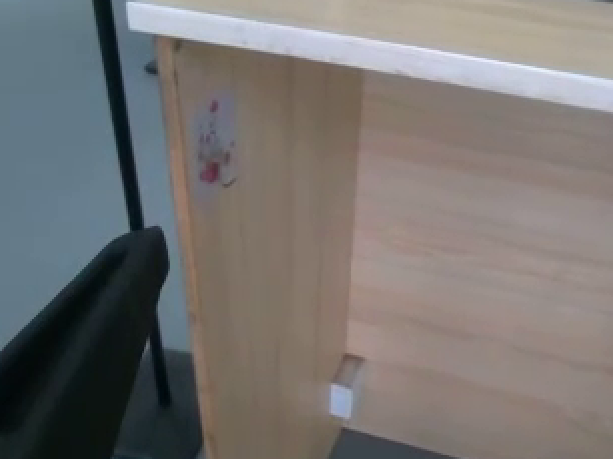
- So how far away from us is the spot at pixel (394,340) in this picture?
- 105.7 cm
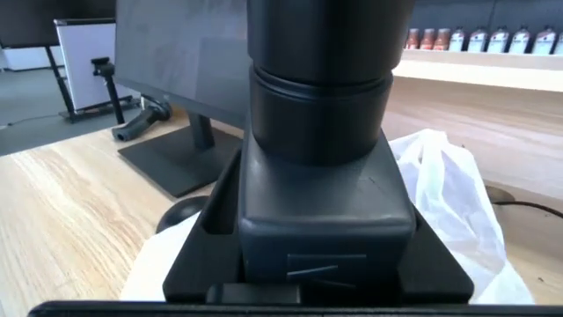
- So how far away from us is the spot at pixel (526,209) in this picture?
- 35.5 cm
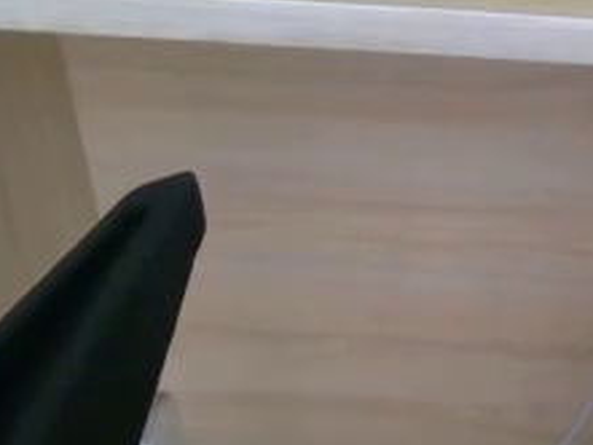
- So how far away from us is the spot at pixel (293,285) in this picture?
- 98.1 cm
